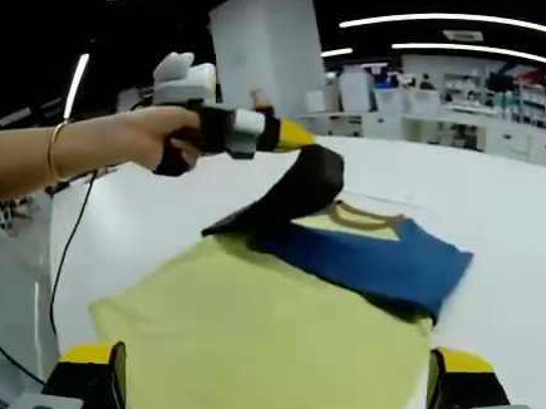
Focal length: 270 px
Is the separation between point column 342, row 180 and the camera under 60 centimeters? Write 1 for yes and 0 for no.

1

